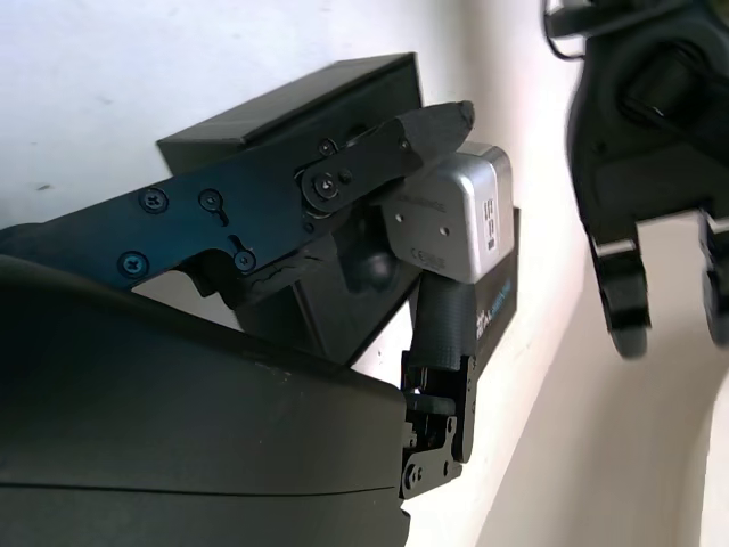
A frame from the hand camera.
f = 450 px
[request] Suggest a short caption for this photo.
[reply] Robot gripper beside a silver device
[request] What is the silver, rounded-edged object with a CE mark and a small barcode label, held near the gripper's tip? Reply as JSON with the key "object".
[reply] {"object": "a small electronic device, probably a camera"}
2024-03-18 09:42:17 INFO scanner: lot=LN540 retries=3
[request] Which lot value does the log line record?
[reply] The log line records the lot as LN540.
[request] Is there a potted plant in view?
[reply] No, there isn't.
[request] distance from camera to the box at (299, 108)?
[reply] 0.119 meters
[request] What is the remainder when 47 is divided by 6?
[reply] The remainder is 5.
